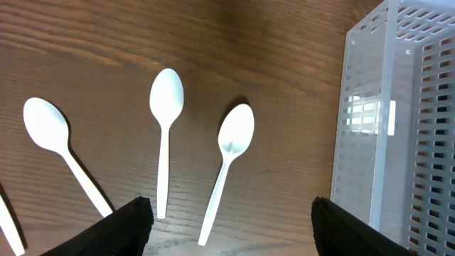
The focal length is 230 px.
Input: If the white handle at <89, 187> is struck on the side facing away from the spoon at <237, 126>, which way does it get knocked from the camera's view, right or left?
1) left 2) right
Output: 2
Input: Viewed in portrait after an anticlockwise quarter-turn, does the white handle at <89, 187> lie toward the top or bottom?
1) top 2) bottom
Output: 2
